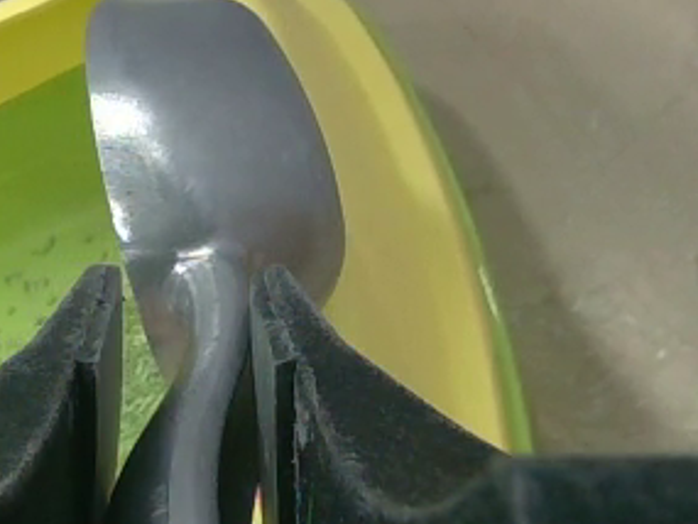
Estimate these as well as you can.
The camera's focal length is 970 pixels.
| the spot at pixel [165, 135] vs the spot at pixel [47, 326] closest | the spot at pixel [47, 326] |
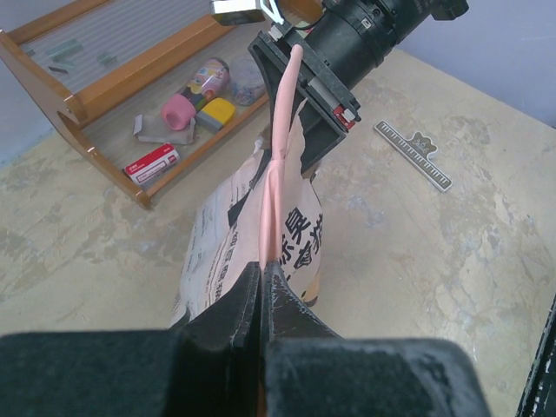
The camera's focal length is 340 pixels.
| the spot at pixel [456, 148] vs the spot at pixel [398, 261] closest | the spot at pixel [398, 261] |
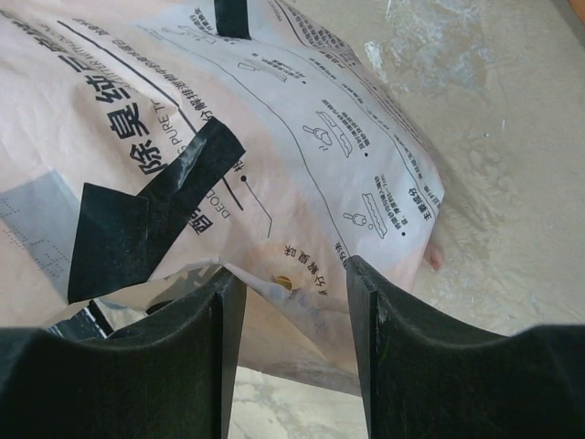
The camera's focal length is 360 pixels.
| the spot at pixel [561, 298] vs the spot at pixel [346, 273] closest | the spot at pixel [346, 273] |
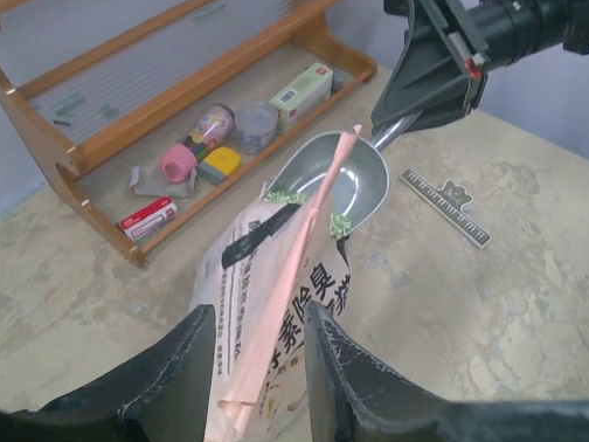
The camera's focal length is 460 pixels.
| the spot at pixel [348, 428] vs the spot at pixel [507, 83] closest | the spot at pixel [348, 428] |
